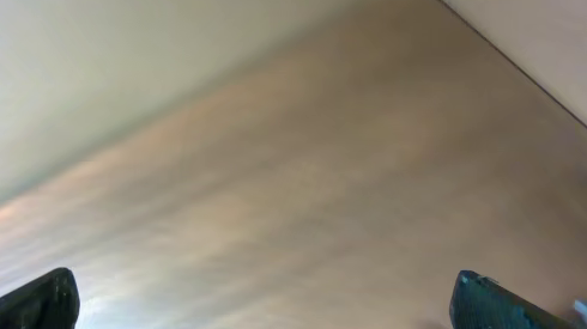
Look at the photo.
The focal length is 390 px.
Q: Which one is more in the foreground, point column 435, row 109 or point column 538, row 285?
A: point column 538, row 285
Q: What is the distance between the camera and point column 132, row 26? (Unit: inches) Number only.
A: 14.3
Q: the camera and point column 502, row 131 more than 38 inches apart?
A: nope
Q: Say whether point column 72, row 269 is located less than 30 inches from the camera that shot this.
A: yep
